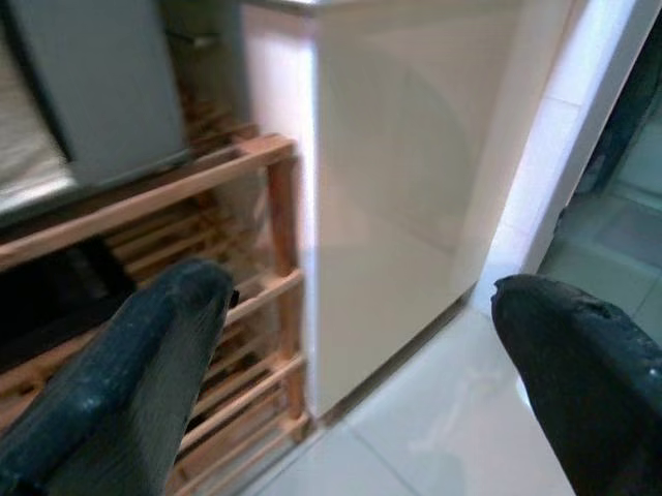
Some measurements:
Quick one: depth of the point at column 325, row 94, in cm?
39.8 centimetres
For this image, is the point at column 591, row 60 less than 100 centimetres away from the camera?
Yes
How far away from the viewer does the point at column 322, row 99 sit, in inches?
15.7 inches
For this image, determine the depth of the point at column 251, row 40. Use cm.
38.0 centimetres
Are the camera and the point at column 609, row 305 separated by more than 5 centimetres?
Yes
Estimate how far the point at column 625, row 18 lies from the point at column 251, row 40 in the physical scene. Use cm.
60.9 centimetres
